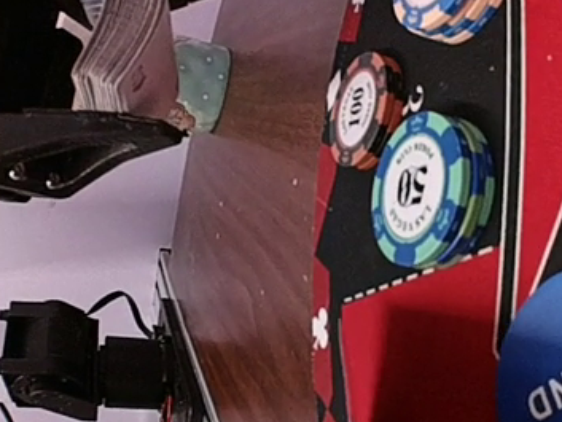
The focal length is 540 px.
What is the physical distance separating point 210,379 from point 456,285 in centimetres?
26.8

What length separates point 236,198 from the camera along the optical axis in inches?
13.60

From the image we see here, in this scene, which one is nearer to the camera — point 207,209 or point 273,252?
point 273,252

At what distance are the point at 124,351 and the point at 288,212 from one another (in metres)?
0.256

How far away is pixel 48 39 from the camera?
0.679ft

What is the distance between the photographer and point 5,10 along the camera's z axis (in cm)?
18.0

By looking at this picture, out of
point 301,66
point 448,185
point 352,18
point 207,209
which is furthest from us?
point 207,209

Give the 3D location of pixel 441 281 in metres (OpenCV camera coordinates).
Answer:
(0.041, 0.018, 0.132)

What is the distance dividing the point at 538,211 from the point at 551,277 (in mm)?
17

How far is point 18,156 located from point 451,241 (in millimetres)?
135

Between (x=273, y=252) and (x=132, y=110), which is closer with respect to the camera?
(x=132, y=110)

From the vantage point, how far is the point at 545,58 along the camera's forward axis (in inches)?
4.18

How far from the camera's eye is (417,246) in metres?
0.127

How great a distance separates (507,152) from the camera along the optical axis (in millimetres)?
116

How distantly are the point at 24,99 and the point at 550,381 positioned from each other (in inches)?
8.01

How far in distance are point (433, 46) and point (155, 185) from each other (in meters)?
0.513

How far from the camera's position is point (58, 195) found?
20.5 cm

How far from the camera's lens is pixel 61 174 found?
198 mm

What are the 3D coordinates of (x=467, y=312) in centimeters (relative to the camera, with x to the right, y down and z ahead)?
(4.4, 2.4, 12.1)

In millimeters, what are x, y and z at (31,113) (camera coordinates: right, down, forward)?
(-81, -32, 161)

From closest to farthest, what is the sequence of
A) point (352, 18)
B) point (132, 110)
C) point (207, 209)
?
1. point (132, 110)
2. point (352, 18)
3. point (207, 209)

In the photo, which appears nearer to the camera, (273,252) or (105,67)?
(105,67)

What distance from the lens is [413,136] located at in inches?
5.35
